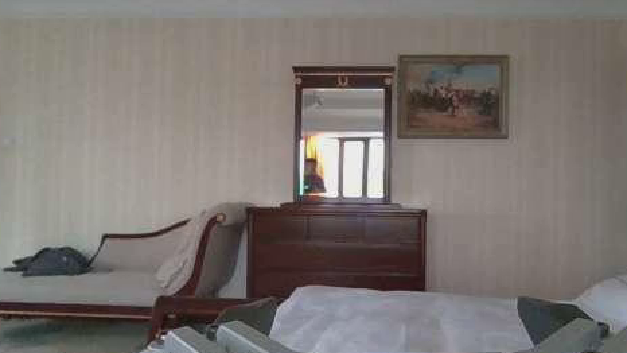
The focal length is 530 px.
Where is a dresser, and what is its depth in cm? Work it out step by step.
Position in the image: (337, 248)
Edges: (246, 249), (425, 249)
Span in the image = 425 - 246 = 179 px
True span ≈ 115.6 cm
Distance = focal length * true span / span in the image = 530 * 115.6 / 179 = 342.3 cm
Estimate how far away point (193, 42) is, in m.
3.92
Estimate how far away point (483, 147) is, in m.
3.85
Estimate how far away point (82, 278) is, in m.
3.44
